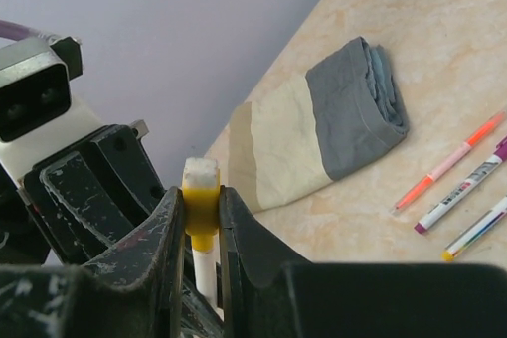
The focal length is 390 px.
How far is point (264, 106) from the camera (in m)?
0.626
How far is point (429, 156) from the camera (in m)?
0.415
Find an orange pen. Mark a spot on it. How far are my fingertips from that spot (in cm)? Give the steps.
Where the fingertips would meet: at (205, 194), depth: about 14.9 cm
Orange pen: at (488, 127), depth: about 38.0 cm
Ahead = object depth - fingertip depth = 38.0 - 14.9 = 23.1 cm
Right of the fingertips: about 27.3 cm
Down from the fingertips: about -3.4 cm
Straight-line distance = sqrt(ahead^2 + right^2 + down^2) = sqrt(23.1^2 + 27.3^2 + (-3.4)^2) = 35.9 cm
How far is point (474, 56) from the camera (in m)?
0.443
